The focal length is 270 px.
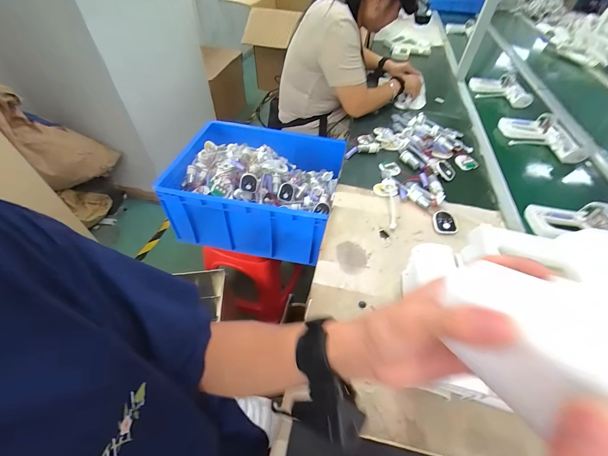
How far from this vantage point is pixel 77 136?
126.2 centimetres

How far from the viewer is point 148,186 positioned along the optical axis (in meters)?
1.62

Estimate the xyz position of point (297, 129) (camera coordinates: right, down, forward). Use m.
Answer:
(-0.028, -0.402, 1.082)

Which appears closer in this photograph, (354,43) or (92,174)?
(354,43)

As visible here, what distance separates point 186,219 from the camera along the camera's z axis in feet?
2.61

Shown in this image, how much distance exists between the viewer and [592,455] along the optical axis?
9.0 centimetres

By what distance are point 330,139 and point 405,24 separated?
105.1 centimetres

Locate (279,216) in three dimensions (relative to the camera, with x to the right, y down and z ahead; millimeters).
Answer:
(-66, -30, 723)

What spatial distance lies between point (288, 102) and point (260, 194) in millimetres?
452

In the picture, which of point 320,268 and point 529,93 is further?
point 529,93

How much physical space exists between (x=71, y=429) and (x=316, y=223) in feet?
1.96

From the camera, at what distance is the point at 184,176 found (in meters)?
0.85

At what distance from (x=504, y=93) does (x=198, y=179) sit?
1230 mm

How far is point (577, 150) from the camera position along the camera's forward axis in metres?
0.78

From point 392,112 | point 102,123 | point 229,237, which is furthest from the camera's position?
point 102,123

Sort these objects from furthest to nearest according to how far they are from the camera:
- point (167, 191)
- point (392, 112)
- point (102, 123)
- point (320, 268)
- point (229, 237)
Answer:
1. point (102, 123)
2. point (392, 112)
3. point (229, 237)
4. point (167, 191)
5. point (320, 268)

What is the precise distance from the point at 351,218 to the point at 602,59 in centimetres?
179.2

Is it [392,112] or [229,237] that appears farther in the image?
[392,112]

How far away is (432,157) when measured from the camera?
79.6cm

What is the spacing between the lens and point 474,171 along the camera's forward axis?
2.479 feet

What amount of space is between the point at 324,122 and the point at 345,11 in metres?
0.37

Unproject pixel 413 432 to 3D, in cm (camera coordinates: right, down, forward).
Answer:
(15.0, 27.9, 36.3)

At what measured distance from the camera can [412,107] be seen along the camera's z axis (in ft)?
3.33
